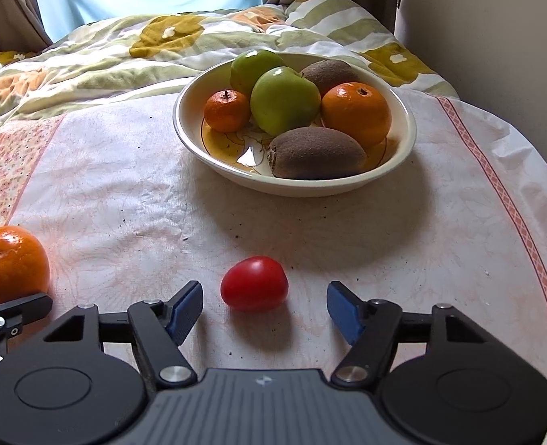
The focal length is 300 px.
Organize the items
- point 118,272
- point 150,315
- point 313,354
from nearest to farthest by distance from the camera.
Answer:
1. point 150,315
2. point 313,354
3. point 118,272

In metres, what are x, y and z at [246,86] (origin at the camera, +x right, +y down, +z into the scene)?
(-0.023, -0.118, 0.243)

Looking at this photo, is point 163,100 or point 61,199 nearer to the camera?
point 61,199

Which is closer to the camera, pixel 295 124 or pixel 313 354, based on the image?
pixel 313 354

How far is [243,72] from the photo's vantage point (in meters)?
0.240

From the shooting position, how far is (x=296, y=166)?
0.184 meters

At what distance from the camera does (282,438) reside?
40 mm

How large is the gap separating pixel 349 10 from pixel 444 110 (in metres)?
0.807

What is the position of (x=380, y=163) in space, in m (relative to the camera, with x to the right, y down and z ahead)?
(0.084, -0.046, 0.221)

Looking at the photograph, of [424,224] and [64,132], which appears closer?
[424,224]

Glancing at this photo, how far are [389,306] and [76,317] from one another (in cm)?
10.0

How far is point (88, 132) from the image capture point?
263 mm

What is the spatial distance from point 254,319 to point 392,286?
0.087 m

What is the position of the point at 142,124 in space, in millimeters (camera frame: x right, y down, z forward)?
(-129, -97, 267)

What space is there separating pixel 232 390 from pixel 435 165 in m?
0.257

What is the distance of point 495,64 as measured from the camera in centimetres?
62.2

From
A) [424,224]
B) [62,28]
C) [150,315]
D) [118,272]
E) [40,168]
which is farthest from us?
[62,28]

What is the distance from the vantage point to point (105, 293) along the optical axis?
0.544 ft

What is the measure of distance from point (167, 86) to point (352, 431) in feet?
2.333

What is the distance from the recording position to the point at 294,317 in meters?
0.164

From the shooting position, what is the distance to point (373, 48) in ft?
2.564

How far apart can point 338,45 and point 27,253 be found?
829mm

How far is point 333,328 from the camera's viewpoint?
6.30 inches
